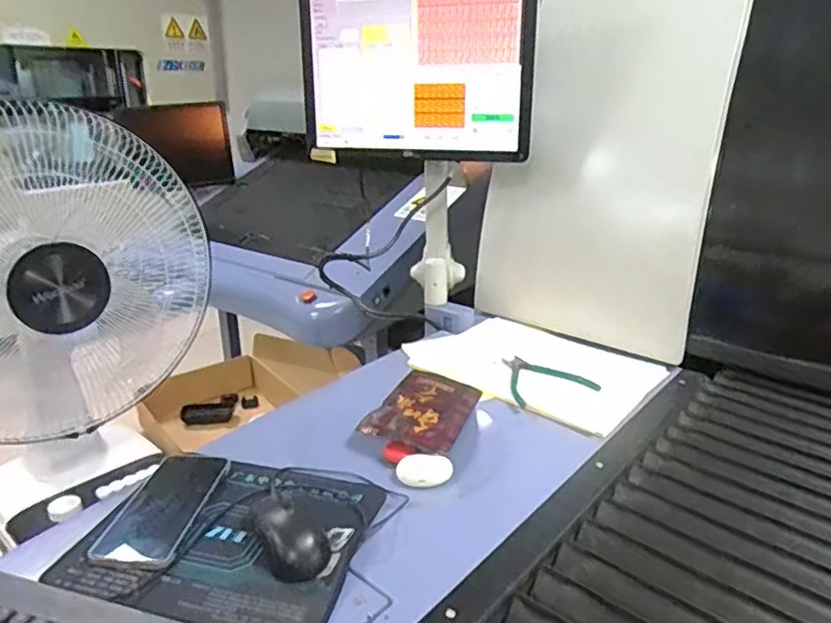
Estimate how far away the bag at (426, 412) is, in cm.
79.8
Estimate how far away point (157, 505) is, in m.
0.60
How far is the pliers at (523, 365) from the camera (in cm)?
86.6
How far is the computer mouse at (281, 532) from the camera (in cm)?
56.4
